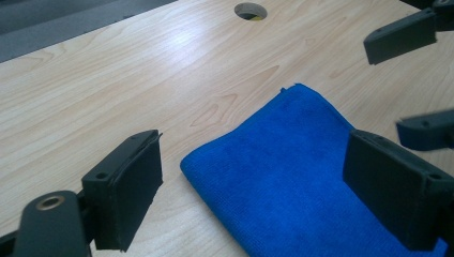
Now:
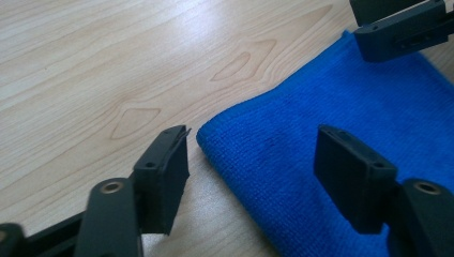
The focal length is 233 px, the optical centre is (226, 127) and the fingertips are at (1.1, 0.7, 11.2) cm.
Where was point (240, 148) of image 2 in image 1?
[206, 172]
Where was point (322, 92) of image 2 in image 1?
[266, 132]
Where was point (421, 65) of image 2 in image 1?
[330, 111]
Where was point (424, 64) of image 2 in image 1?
[333, 111]
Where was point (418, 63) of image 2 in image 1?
[328, 109]
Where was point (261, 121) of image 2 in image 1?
[221, 153]
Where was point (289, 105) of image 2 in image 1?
[242, 141]
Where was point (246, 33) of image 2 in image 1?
[216, 90]
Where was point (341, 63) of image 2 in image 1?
[279, 110]
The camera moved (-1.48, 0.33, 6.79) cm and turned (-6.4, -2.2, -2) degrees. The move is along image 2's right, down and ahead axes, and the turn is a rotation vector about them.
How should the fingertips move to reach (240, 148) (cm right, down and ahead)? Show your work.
In image 1: (206, 172)
Lens distortion: small
Corrected for the turn = (206, 172) rotated by (6.4, 2.2, 2) degrees = (214, 145)
Disparity in x = 214 - 240 = -26 px
Pixels from centre = 214 - 226 = -12 px
Depth = (focal length · move right - pixels from centre · move ahead) / disparity = (233 · (-1.48) - (-12) · 6.79) / (-26) = (-344.84 - (-81.48)) / (-26) = -263.36 / (-26) = 10.1 cm
Right of the camera = (x - centre x) · depth / focal length = (240 - 226) · 10.1 / 233 = 0.6 cm
Down from the camera = (y - centre y) · depth / focal length = (148 - 127) · 10.1 / 233 = 0.9 cm
From the fingertips = (right, down, depth) - fingertips = (0.6, 0.9, 10.1) - (1.1, 0.7, 11.2) = (-0.5, 0.2, -1.1) cm
Would closing now pinch that exact spot? yes
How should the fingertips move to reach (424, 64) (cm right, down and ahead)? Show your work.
In image 1: (333, 111)
Lens distortion: small
Corrected for the turn = (333, 111) rotated by (6.4, 2.2, 2) degrees = (347, 88)
Disparity in x = 347 - 424 = -77 px
Pixels from centre = 347 - 226 = 121 px
Depth = (focal length · move right - pixels from centre · move ahead) / disparity = (233 · (-1.48) - 121 · 6.79) / (-77) = (-344.84 - 821.59) / (-77) = -1166.43 / (-77) = 15.1 cm
Right of the camera ≈ 13.0 cm
Down from the camera ≈ -4.2 cm
From the fingertips = (right, down, depth) - fingertips = (13.0, -4.2, 15.1) - (1.1, 0.7, 11.2) = (11.9, -4.9, 3.9) cm
Would closing now pinch that exact spot? no
